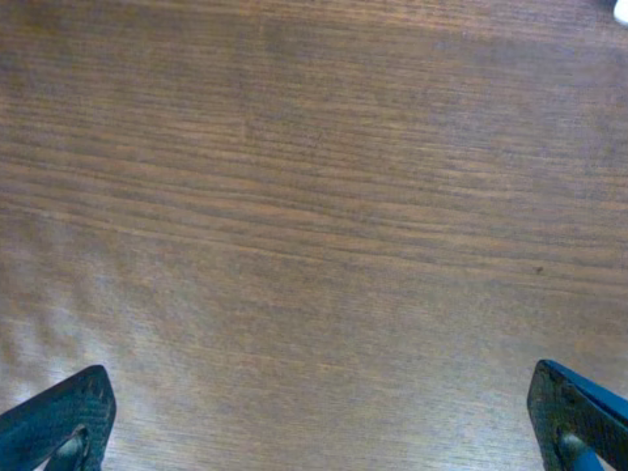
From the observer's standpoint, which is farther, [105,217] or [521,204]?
[105,217]

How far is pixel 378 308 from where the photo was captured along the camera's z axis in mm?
201

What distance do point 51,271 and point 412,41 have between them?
0.205 meters

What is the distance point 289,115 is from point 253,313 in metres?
0.095

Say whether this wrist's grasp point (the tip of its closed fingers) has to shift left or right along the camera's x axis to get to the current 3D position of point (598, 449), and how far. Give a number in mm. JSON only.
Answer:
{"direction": "right", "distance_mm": 47}

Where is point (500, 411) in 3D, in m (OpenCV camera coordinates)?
(0.091, 0.086, 0.204)

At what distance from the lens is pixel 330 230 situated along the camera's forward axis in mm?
197

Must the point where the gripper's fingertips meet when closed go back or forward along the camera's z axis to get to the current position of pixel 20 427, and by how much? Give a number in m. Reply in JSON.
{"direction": "back", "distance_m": 0.027}

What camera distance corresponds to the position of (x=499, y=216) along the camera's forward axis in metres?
0.187

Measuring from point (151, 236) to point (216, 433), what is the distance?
10.9cm

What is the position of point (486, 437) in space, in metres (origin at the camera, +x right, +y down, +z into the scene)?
(0.085, 0.100, 0.207)

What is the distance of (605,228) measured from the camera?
0.182m

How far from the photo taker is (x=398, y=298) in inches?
7.84

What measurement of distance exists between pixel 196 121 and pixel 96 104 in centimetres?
4.9

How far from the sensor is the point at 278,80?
187mm

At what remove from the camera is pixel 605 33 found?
6.63 inches

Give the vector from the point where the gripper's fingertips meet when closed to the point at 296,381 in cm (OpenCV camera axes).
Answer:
(-1.0, 3.9, 11.8)

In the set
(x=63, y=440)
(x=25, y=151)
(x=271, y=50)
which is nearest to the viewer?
(x=63, y=440)

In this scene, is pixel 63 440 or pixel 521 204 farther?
pixel 521 204

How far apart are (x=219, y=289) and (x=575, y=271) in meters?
0.165

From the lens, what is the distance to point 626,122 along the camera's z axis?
0.570ft

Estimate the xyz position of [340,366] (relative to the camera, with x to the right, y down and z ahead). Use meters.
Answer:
(0.013, 0.065, 0.209)

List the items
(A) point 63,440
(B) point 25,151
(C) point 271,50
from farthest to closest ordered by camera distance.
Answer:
1. (B) point 25,151
2. (C) point 271,50
3. (A) point 63,440

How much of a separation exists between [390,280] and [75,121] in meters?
0.166

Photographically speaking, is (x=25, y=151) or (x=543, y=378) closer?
(x=543, y=378)

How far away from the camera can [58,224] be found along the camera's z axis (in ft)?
0.694

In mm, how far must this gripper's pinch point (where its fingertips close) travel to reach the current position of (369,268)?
107
